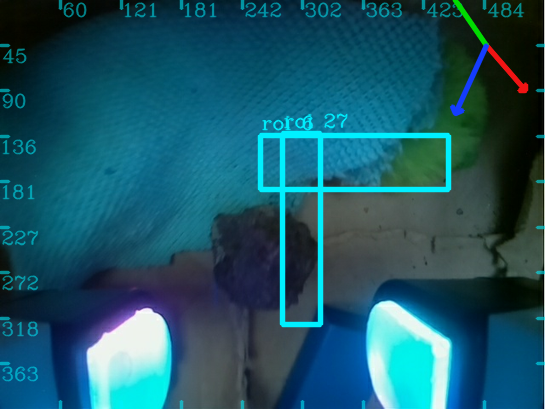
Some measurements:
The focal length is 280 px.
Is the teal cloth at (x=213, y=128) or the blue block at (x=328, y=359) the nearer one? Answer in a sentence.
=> Between the teal cloth at (x=213, y=128) and the blue block at (x=328, y=359), the one closer to the camera is the teal cloth.
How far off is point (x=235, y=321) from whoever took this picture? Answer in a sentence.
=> Point (x=235, y=321) appears at a camera distance of 10.2 centimetres.
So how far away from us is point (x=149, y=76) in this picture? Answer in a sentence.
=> The depth of point (x=149, y=76) is 6.0 centimetres.
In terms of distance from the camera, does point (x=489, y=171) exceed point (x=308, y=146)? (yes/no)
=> yes
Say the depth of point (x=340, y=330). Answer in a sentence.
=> Point (x=340, y=330) sits 9.6 centimetres from the camera.
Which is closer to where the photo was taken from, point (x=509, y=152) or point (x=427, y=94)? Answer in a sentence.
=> Between point (x=509, y=152) and point (x=427, y=94), the lens is nearest to point (x=427, y=94).
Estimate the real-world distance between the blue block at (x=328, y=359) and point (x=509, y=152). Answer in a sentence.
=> The 3D distance between the blue block at (x=328, y=359) and point (x=509, y=152) comes to 10.3 centimetres.
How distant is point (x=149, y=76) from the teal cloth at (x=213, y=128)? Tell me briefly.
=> Straight-line distance, the teal cloth at (x=213, y=128) to point (x=149, y=76): 1.8 centimetres.
